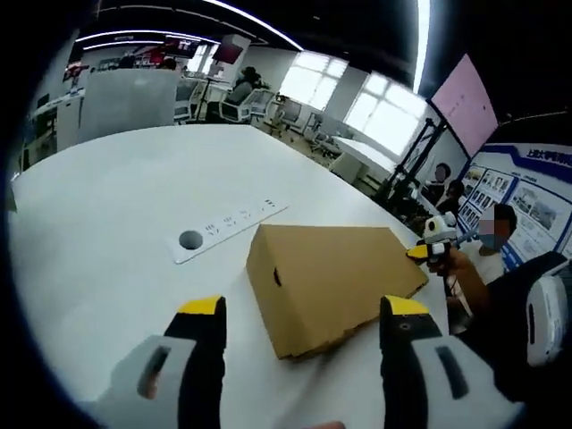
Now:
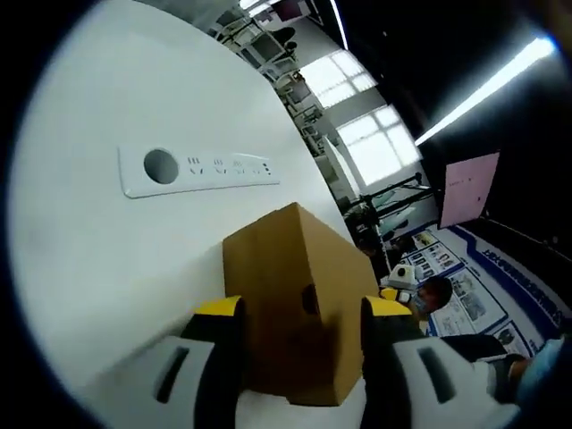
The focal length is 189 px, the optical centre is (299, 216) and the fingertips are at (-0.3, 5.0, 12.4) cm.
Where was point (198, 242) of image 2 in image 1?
[227, 274]
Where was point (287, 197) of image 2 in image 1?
[297, 214]
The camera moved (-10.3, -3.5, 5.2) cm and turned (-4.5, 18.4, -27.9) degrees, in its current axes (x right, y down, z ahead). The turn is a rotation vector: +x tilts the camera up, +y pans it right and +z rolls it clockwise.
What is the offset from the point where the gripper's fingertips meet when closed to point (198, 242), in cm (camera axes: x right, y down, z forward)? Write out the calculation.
Match in image 1: (227, 274)
Lens distortion: significant, but it mostly cancels in the depth
With the camera's turn undone = (227, 274) rotated by (4.5, -18.4, 27.9) degrees = (128, 205)
Shift in x = 128 − 198 = -70 px
Pixels from centre = 128 − 299 = -171 px
Depth = (focal length × move right − pixels from centre × move ahead) ÷ shift = (189 × (-10.3) − (-171) × 5.2) ÷ (-70) = (-1946.7 − (-889.2)) ÷ (-70) = -1057.5 ÷ (-70) = 15.1 cm
Right of the camera ≈ -9.0 cm
Down from the camera ≈ 2.4 cm
From the fingertips = (right, down, depth) − fingertips = (-9.0, 2.4, 15.1) − (-0.3, 5.0, 12.4) = (-8.7, -2.6, 2.7) cm
If I closed now, would that point be between the fingertips? no
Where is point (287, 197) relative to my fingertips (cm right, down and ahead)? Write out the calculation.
Match in image 1: (297, 214)
Lens distortion: small
With the camera's turn undone = (297, 214) rotated by (4.5, -18.4, 27.9) degrees = (241, 183)
Shift in x = 241 − 287 = -46 px
Pixels from centre = 241 − 299 = -58 px
Depth = (focal length × move right − pixels from centre × move ahead) ÷ shift = (189 × (-10.3) − (-58) × 5.2) ÷ (-46) = (-1946.7 − (-301.6)) ÷ (-46) = -1645.1 ÷ (-46) = 35.8 cm
Right of the camera = (x − centre x) × depth ÷ focal length = (287 − 299) × 35.8 ÷ 189 = -2.3 cm
Down from the camera = (y − centre y) × depth ÷ focal length = (197 − 216) × 35.8 ÷ 189 = -3.6 cm
From the fingertips = (right, down, depth) − fingertips = (-2.3, -3.6, 35.8) − (-0.3, 5.0, 12.4) = (-2.0, -8.6, 23.4) cm
If I closed now, would that point be between the fingertips? no
